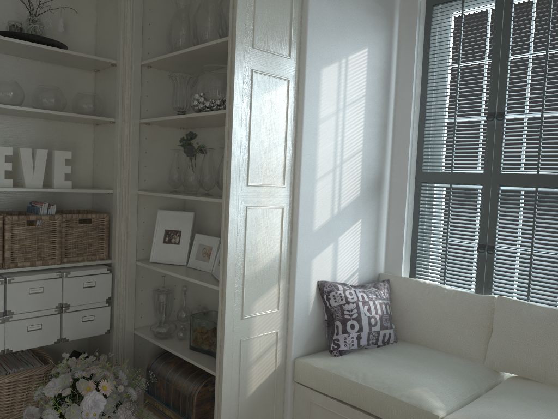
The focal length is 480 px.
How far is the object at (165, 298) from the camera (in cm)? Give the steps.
Edge pixels: (164, 275), (157, 320)
Actual span ≈ 26.8 cm
Apparent span = √((164 − 157)² + (320 − 275)²) = 46 px
Distance from the camera = focal length × actual span / apparent span = 480 × 26.8 / 46 = 279.7 cm
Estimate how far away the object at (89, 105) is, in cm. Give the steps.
Edge pixels: (70, 104), (103, 104)
Actual span ≈ 19.1 cm
Apparent span = 103 − 70 = 33 px
Distance from the camera = focal length × actual span / apparent span = 480 × 19.1 / 33 = 277.8 cm
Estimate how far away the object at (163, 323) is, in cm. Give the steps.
Edge pixels: (165, 302), (154, 336)
Actual span ≈ 20.1 cm
Apparent span = √((165 − 154)² + (336 − 302)²) = 36 px
Distance from the camera = focal length × actual span / apparent span = 480 × 20.1 / 36 = 268.0 cm
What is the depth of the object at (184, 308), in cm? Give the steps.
Edge pixels: (186, 285), (179, 322)
Actual span ≈ 22.5 cm
Apparent span = √((186 − 179)² + (322 − 285)²) = 38 px
Distance from the camera = focal length × actual span / apparent span = 480 × 22.5 / 38 = 284.2 cm
